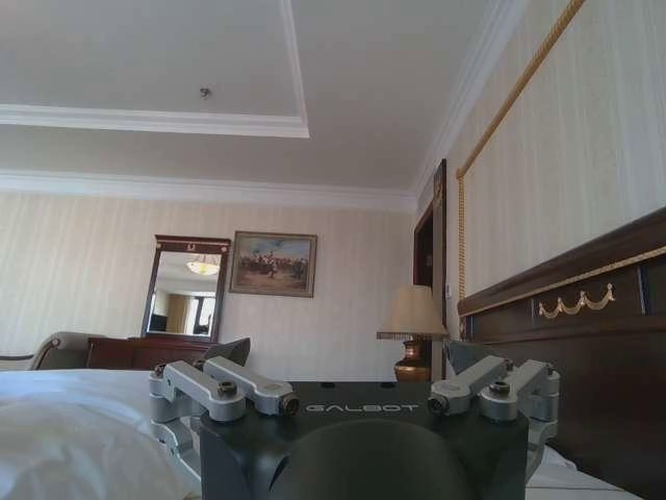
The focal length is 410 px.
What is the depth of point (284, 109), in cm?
300.1
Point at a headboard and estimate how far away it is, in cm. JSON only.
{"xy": [586, 311], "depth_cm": 99.7}
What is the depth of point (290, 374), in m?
3.603
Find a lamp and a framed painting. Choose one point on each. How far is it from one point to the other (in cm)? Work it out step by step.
Lamp: pixel (414, 323), depth ≈ 233.2 cm
Framed painting: pixel (274, 263), depth ≈ 387.8 cm
Offset in the image plane ≈ 105.2 cm
Depth offset = 387.8 − 233.2 = 154.6 cm
Total distance = √(offset in the image plane² + depth offset²) = √(105.2² + 154.6²) = 187.0 cm
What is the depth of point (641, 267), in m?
0.821
